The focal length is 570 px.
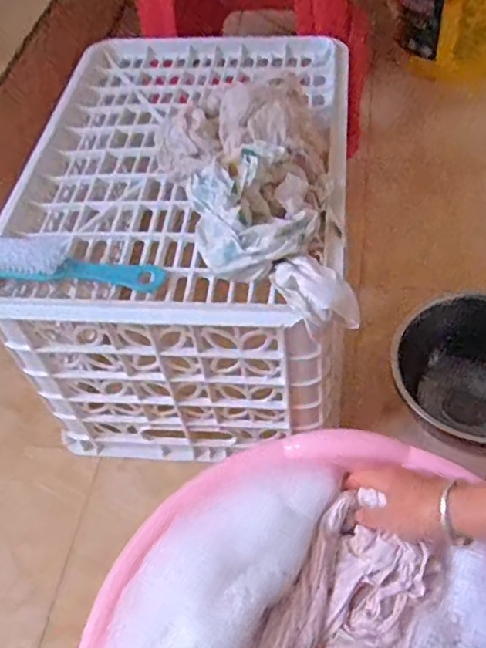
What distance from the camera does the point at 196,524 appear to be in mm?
468

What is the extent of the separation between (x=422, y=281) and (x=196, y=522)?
55.7 cm

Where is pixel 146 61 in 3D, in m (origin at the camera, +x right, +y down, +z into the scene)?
(-0.125, -0.343, 0.810)

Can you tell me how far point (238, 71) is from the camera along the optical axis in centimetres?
77.1

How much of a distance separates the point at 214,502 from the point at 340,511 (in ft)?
0.363

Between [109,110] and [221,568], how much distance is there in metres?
0.553

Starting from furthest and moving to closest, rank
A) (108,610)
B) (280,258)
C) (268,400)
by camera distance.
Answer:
(268,400) > (280,258) > (108,610)

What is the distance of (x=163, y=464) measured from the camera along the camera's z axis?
2.261 ft

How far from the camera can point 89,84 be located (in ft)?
2.527

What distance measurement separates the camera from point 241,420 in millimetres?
624

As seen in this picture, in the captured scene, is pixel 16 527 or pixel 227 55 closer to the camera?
pixel 16 527

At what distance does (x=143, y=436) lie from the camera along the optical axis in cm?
67.1

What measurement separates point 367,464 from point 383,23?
95.8 centimetres

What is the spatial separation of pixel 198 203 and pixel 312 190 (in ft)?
0.367

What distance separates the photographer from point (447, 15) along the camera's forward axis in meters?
1.133

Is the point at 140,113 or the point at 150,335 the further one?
the point at 140,113

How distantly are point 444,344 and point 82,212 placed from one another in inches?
17.60

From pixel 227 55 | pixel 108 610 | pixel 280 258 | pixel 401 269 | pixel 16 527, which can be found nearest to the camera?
pixel 108 610

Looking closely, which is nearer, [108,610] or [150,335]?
[108,610]

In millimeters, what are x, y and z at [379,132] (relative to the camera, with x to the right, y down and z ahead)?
(250, -344, 1063)

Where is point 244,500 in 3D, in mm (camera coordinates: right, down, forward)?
(1, 152, 479)

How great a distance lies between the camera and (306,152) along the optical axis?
0.569m

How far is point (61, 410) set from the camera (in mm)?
646
